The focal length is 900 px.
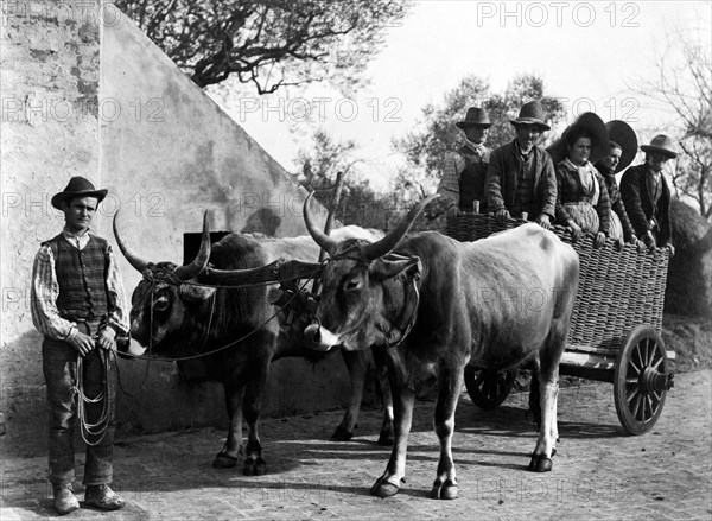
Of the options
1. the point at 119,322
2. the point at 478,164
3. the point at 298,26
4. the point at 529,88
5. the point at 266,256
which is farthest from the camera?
the point at 529,88

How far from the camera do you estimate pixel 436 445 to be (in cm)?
804

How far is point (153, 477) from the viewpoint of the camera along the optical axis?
6.87 metres

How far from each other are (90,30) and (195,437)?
3681mm

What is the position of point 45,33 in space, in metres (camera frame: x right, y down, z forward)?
(-2.52, -1.84, 7.31)

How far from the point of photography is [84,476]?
19.9ft

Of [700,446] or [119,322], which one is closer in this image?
[119,322]

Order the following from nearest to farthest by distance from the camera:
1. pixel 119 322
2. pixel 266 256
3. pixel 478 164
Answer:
pixel 119 322 → pixel 266 256 → pixel 478 164

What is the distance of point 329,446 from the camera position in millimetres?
8016

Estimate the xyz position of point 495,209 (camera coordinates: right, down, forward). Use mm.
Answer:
(1283, -470, 8297)

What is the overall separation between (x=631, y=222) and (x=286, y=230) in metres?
3.71

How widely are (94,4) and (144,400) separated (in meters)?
3.48

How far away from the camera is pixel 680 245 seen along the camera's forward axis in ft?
50.3

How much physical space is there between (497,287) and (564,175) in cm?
235

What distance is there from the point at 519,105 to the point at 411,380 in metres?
19.7

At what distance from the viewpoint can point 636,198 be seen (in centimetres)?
966

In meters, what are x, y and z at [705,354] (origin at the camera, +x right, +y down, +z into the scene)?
(5.33, 1.43, 13.75)

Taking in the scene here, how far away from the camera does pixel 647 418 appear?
28.5ft

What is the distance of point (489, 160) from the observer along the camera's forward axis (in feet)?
28.4

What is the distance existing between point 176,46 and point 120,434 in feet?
42.5

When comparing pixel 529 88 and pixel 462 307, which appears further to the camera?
pixel 529 88

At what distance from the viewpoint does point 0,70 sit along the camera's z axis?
7121 mm

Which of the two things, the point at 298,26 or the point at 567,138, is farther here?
the point at 298,26
